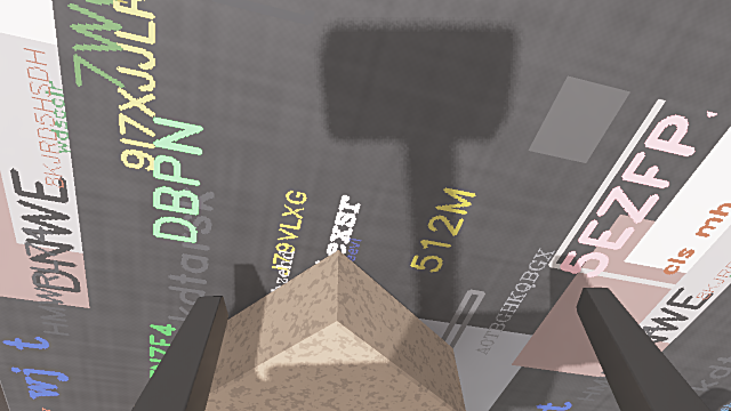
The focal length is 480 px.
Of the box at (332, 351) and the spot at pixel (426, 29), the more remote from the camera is the box at (332, 351).
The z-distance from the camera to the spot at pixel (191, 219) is 14.8 cm.
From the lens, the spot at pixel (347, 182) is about 14.1 cm away.
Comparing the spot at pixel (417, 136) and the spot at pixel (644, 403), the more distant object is the spot at pixel (417, 136).
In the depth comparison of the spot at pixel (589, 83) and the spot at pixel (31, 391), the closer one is the spot at pixel (589, 83).
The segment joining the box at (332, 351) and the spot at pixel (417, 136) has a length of 6.6 cm.
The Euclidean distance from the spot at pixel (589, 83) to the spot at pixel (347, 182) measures 6.9 cm.
